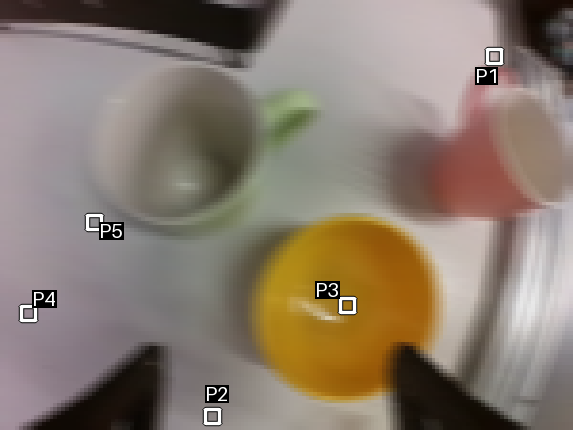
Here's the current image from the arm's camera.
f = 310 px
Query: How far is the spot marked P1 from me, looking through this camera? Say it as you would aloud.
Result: Twenty-eight centimetres.
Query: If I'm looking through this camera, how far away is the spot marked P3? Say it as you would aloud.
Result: Twenty-one centimetres.
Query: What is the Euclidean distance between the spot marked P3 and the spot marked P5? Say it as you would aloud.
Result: Twenty-one centimetres.
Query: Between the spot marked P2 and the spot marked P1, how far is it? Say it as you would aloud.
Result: Forty-eight centimetres.
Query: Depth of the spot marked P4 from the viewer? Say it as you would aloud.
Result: Twenty centimetres.
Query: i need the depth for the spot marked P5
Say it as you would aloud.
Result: Twenty-two centimetres.
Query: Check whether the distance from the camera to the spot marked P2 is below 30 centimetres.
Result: Yes.
